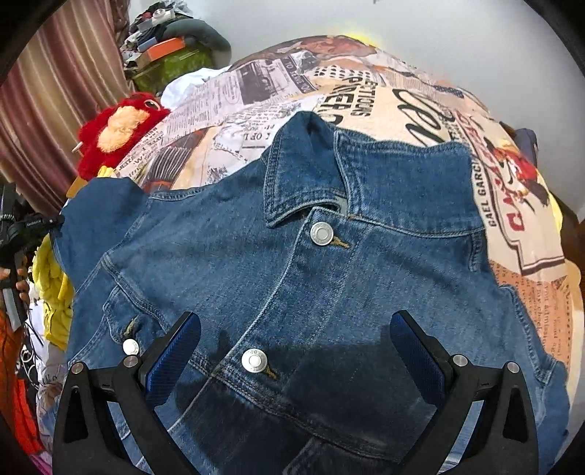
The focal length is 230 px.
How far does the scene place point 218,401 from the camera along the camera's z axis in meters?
0.11

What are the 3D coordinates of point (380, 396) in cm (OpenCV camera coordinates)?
(5.2, 9.2, 10.9)

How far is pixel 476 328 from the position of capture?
4.65 inches

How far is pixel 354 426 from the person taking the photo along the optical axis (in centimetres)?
10.1

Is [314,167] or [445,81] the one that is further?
[445,81]

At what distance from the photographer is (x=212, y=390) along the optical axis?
0.12 metres

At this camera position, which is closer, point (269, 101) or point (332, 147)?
point (332, 147)

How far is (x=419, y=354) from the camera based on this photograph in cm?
7.7

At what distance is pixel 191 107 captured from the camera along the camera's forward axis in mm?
375

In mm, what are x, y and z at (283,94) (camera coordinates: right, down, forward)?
(-22, -289, 357)

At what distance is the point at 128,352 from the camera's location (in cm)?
14.2

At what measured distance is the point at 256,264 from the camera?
16.4 cm

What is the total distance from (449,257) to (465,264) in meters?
0.02

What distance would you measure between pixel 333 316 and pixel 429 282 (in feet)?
0.23

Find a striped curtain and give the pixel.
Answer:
(55, 110)

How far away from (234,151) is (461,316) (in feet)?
0.94

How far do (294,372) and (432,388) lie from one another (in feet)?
0.28

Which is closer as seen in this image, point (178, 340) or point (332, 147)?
point (178, 340)
